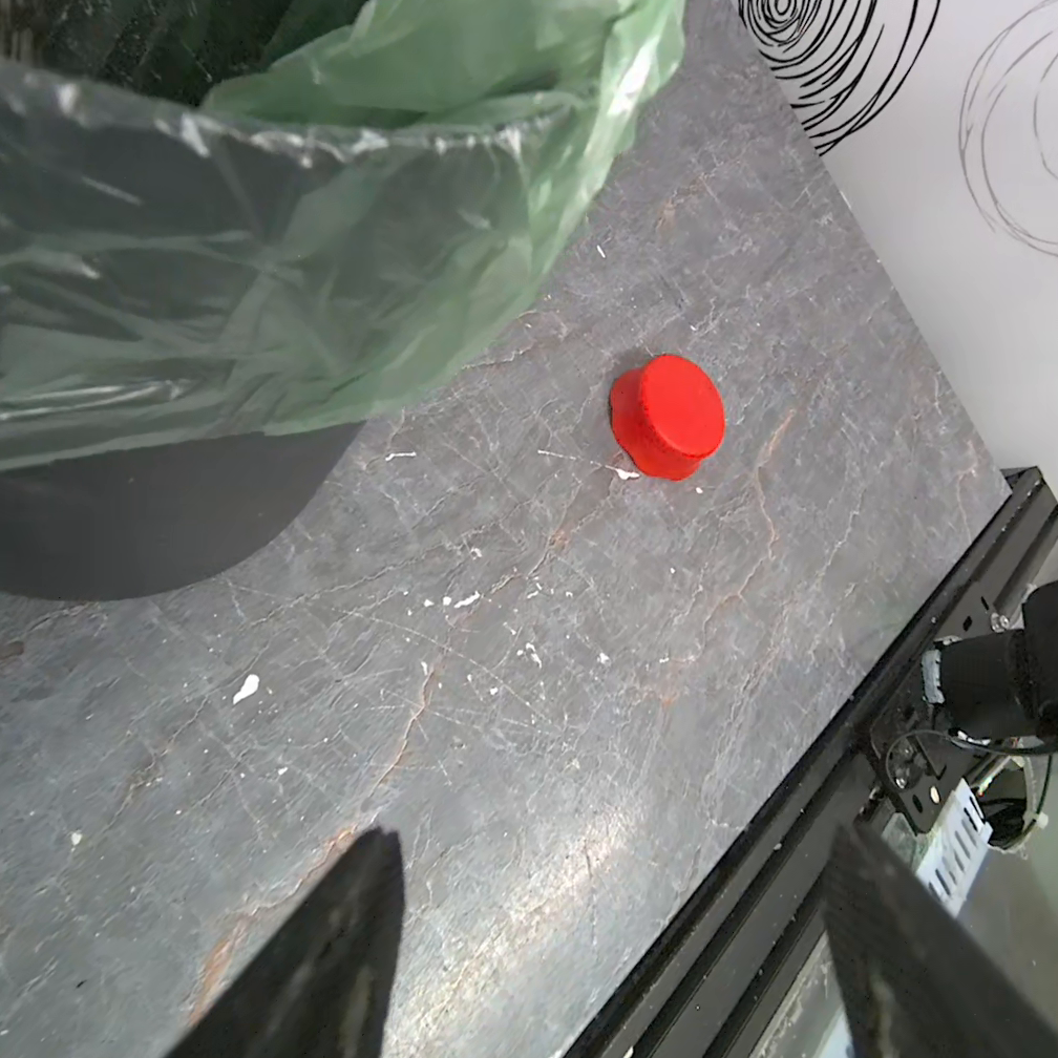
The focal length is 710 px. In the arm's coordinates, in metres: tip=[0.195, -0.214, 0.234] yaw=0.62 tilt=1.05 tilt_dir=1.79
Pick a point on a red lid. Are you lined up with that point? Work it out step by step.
Red lid: at (664, 398)
Spot straight below the gripper: (276, 832)
Error right in the image ≈ 0.169 m
Error up in the image ≈ 0.214 m
Image right, in the arm's axes = (cos(yaw), sin(yaw)) = (cos(0.62), sin(0.62)) = (0.814, 0.581)
Image up, in the arm's axes = (-sin(yaw), cos(yaw)) = (-0.581, 0.814)
Move = error right · image right + error up · image up = 0.169 · (0.814, 0.581) + 0.214 · (-0.581, 0.814) = (0.013, 0.272) m
Goal = tip + move = (0.195, -0.214) + (0.013, 0.272) = (0.208, 0.058) m
Length of the move = √(0.013² + 0.272²) = 0.272 m
Lined up (within 0.02 m)? 0.272 ≥ 0.02, so no
